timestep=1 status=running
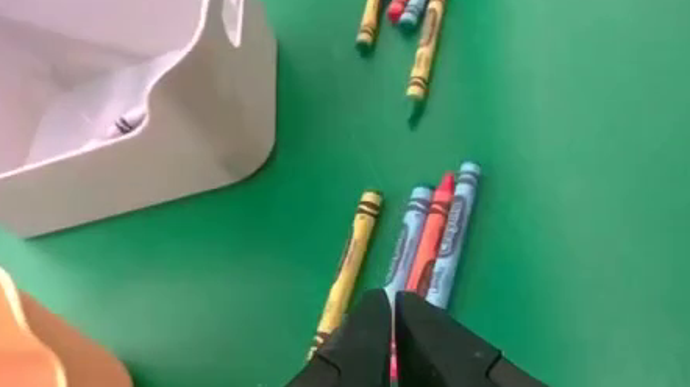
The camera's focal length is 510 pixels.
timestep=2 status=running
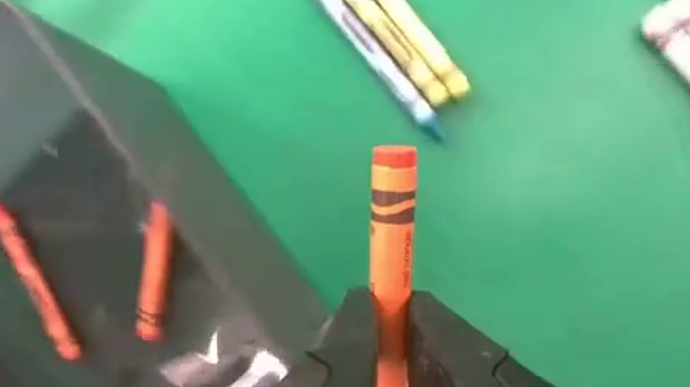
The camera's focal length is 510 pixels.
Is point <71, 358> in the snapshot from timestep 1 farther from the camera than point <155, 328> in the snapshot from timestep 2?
no
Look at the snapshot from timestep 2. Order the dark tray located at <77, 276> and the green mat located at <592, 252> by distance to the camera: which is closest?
the green mat
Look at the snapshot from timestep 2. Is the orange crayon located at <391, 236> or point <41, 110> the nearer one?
the orange crayon located at <391, 236>
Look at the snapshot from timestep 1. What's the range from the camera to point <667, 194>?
18.9 cm
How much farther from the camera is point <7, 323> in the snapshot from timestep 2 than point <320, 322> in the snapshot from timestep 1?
4.2 cm
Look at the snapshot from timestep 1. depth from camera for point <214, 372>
21.1 cm
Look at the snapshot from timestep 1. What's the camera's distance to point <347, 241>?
22.4 cm
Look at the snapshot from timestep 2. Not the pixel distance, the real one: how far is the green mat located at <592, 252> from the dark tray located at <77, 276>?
24.3 cm
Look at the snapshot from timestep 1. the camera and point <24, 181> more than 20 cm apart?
yes
